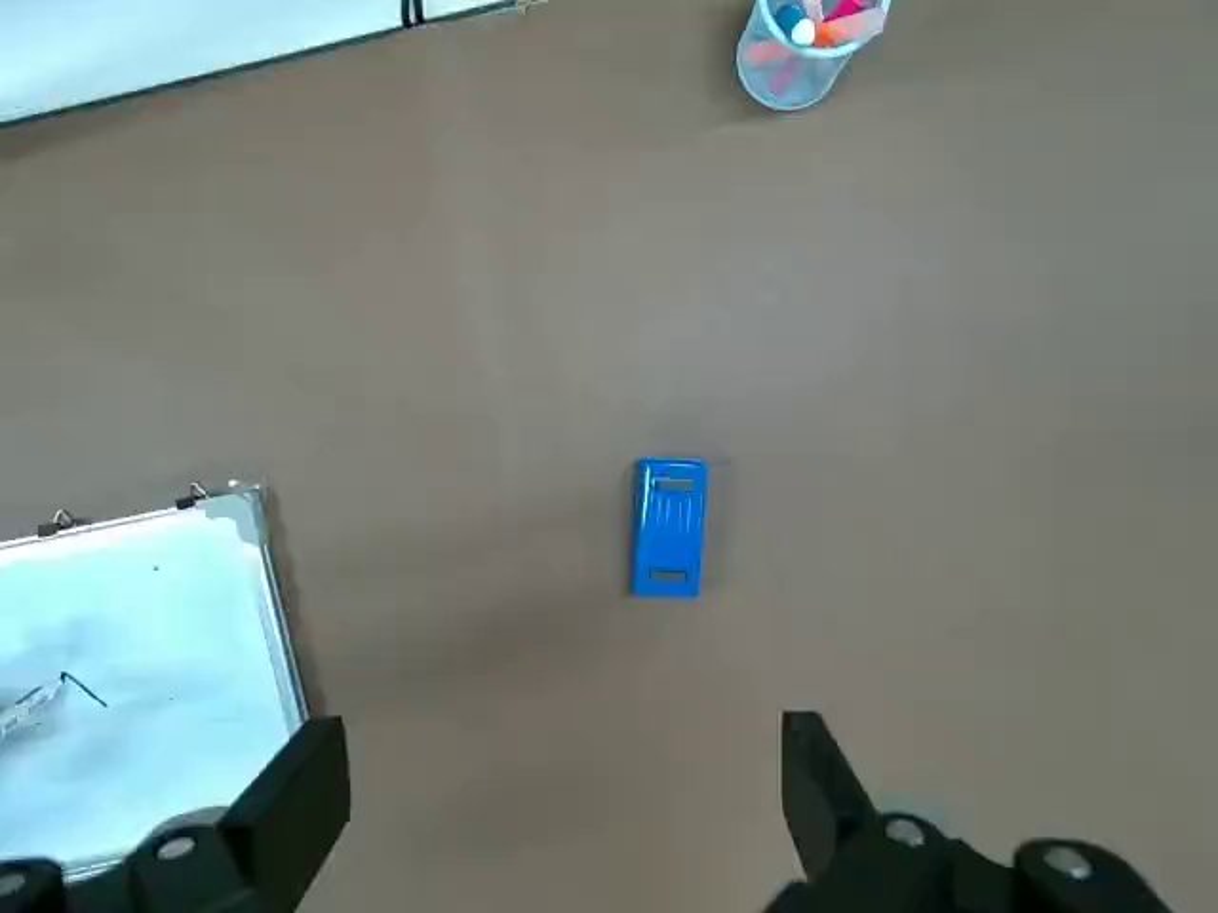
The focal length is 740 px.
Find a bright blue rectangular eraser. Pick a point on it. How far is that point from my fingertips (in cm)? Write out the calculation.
Where the fingertips would meet: pixel (571, 717), depth ≈ 15.6 cm
Bright blue rectangular eraser: pixel (670, 485), depth ≈ 56.3 cm
Forward = object depth - fingertip depth = 56.3 - 15.6 = 40.7 cm
Right of the fingertips ≈ 5.4 cm
Down from the fingertips ≈ -3.5 cm
Straight-line distance = √(forward² + right² + down²) = √(40.7² + 5.4² + (-3.5)²) = 41.2 cm
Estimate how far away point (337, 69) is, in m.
0.582
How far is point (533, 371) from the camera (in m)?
0.597
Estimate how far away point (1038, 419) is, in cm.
59.3
